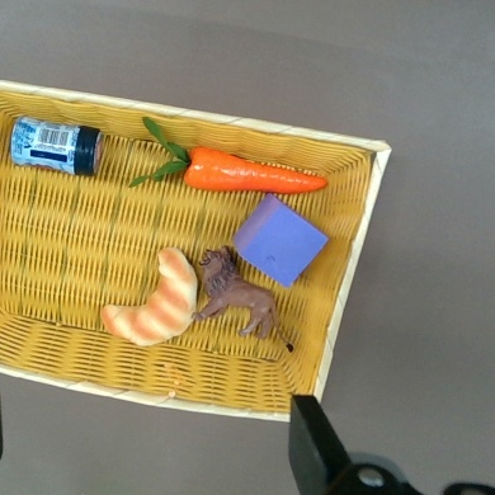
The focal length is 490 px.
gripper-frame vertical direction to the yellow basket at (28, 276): down
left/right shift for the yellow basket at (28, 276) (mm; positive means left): +156
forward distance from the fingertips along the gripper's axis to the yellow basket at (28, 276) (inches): 14.8
